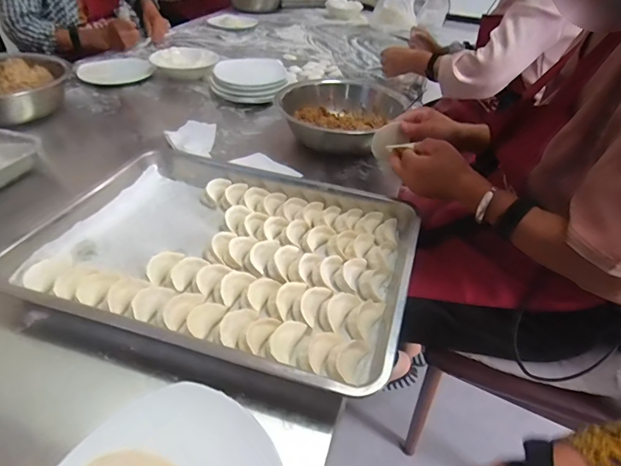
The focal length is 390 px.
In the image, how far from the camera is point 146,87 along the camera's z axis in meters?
1.098

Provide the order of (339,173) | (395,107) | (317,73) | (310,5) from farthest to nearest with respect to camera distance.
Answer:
1. (310,5)
2. (317,73)
3. (395,107)
4. (339,173)

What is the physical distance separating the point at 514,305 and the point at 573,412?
0.736 feet

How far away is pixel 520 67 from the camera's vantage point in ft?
3.086

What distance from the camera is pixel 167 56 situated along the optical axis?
1.171 metres

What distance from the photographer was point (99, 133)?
989 mm

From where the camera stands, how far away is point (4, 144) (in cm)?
78.5

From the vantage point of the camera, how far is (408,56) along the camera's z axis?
1.050 metres

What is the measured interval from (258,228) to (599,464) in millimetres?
481

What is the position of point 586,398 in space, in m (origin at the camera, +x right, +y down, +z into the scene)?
(0.448, 0.269, 0.599)

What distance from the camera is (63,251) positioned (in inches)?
22.35

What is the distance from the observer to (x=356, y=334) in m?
0.465

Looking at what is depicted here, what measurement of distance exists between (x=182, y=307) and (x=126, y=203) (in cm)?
25.0

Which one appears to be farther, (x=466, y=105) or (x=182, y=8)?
(x=182, y=8)

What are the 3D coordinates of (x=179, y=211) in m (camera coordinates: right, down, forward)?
(-0.210, -0.034, 0.660)

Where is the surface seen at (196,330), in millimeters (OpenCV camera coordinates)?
(-128, 110, 459)

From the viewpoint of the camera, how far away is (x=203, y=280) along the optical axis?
518mm

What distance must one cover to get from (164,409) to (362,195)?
1.348ft

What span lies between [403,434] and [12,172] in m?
0.997

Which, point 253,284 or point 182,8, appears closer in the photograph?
point 253,284

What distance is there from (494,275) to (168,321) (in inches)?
18.32

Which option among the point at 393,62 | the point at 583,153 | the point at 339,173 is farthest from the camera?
the point at 393,62

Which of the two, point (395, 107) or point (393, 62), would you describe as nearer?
point (395, 107)
